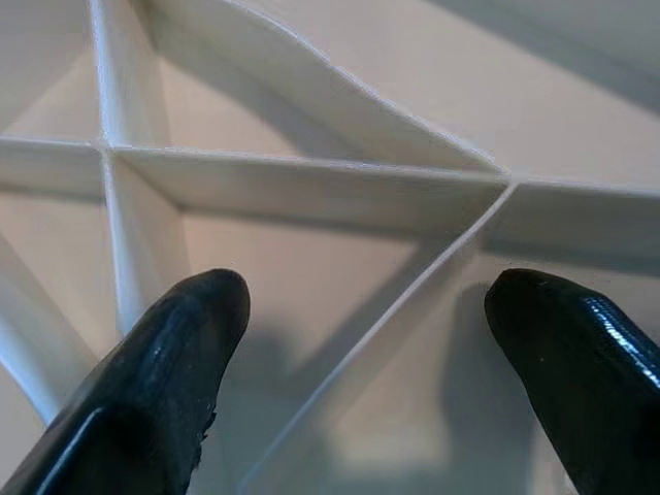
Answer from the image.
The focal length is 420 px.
What's the camera's distance to the surface at x=235, y=217, in m?

about 0.123 m

Find the distance between the surface at x=485, y=271 and the camera. [m]

about 0.096 m

the depth at the surface at x=193, y=180, in m?

about 0.111 m

Check whether the distance from the camera to the surface at x=537, y=348 exceeds 0.04 m.

yes

Distance of the surface at x=434, y=259 from the lens, in m?

about 0.098 m

